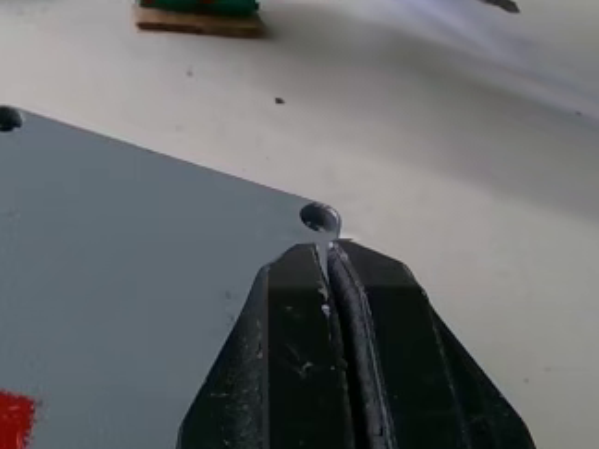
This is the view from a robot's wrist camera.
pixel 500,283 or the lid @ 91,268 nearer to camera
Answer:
The lid @ 91,268
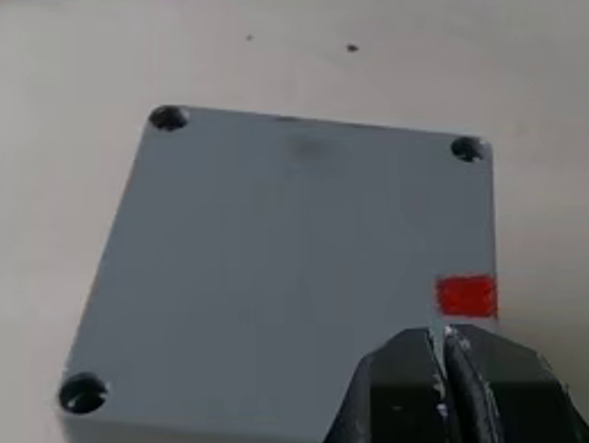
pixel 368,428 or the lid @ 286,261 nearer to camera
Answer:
Pixel 368,428
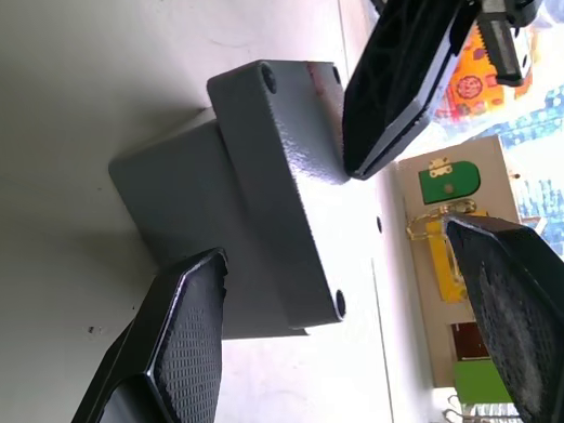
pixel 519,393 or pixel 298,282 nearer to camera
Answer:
Pixel 519,393
